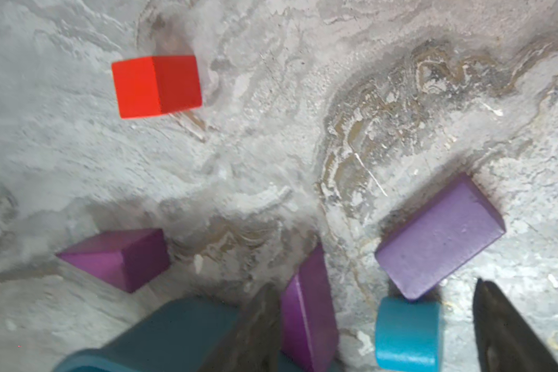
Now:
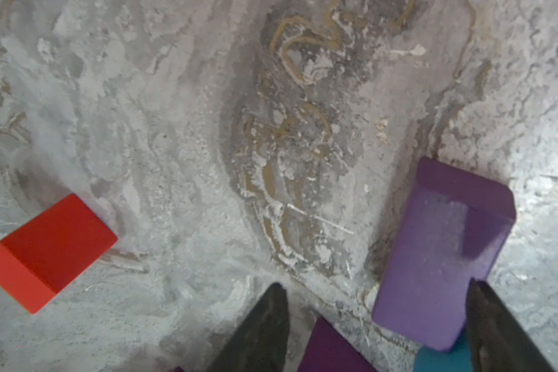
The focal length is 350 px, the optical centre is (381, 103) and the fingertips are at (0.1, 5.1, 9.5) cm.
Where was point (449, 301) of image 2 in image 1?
[431, 271]
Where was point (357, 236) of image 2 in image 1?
[388, 199]
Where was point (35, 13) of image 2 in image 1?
out of view
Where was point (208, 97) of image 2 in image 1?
[353, 59]
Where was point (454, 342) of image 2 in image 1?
[418, 297]
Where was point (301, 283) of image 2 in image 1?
[324, 211]
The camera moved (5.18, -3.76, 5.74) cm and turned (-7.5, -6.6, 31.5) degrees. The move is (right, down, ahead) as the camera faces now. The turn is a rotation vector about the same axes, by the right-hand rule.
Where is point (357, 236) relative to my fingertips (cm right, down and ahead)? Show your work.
In image 1: (388, 199)
Lens distortion: small
Without the rotation = (388, 199) rotated by (7.5, 6.6, -31.5) degrees = (463, 126)
Parallax in y = 126 - 236 = -110 px
Pixels from centre = 126 - 103 = 23 px
Depth = (focal length × move down - pixels from centre × move ahead) / parallax = (350 × (-3.76) - 23 × 5.74) / (-110) = (-1316 - 132.02) / (-110) = -1448.02 / (-110) = 13.2 cm
Right of the camera ≈ -0.9 cm
Down from the camera ≈ 4.7 cm
Offset = (right, down, depth) - fingertips = (-0.9, 4.7, 13.2) - (0.1, 5.1, 9.5) = (-1.0, -0.4, 3.7) cm
Between the fingers? no
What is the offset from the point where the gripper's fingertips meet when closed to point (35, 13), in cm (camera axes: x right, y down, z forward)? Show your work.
In image 1: out of view, so can't triangulate
Depth by eye ≈ 13.1 cm
Right of the camera ≈ -13.0 cm
Down from the camera ≈ -3.2 cm
Offset = (right, down, depth) - fingertips = (-13.0, -3.2, 13.1) - (0.1, 5.1, 9.5) = (-13.1, -8.3, 3.6) cm
Between the fingers? no
